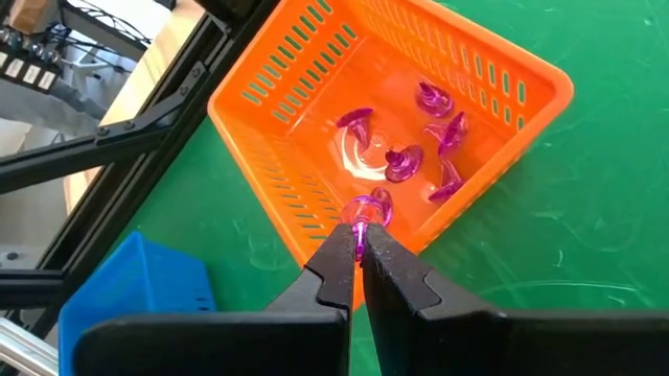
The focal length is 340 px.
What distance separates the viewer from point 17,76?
116.6 centimetres

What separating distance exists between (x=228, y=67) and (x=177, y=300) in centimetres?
18.8

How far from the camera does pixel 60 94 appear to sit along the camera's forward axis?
147.7 centimetres

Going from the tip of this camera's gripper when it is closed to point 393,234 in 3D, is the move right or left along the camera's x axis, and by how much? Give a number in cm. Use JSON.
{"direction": "right", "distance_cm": 2.1}

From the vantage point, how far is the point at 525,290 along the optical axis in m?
0.144

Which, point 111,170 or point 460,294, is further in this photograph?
point 111,170

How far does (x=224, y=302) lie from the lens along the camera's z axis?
24.1 cm

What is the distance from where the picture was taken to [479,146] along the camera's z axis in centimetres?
16.4

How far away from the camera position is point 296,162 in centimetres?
21.6

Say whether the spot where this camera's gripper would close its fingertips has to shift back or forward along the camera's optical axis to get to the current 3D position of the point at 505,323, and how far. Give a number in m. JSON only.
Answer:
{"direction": "back", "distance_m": 0.074}

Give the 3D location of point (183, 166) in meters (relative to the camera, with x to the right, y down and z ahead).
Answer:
(-0.136, -0.019, 0.311)

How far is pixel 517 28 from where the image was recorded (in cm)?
17.1

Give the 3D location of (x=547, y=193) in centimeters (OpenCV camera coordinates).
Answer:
(9.4, 0.3, 14.7)

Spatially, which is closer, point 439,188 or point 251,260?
point 439,188

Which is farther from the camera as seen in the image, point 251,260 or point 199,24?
point 199,24

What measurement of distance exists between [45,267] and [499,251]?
1.511ft

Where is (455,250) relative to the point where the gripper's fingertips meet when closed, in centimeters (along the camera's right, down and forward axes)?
(4.8, 1.2, 5.4)

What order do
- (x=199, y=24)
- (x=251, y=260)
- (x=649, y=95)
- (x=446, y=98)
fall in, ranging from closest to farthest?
(x=649, y=95), (x=446, y=98), (x=251, y=260), (x=199, y=24)

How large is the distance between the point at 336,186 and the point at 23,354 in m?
0.333

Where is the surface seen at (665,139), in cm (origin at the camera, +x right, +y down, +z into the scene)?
(12.8, -1.9, 13.0)

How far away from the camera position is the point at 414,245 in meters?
0.118

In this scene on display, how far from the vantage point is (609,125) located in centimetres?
14.0

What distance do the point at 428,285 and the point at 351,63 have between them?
7.24 inches

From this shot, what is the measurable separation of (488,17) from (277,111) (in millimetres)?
134

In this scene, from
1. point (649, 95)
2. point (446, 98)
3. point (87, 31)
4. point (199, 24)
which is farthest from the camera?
point (87, 31)

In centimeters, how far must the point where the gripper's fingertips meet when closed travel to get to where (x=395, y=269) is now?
3.5

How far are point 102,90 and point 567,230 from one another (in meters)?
2.827
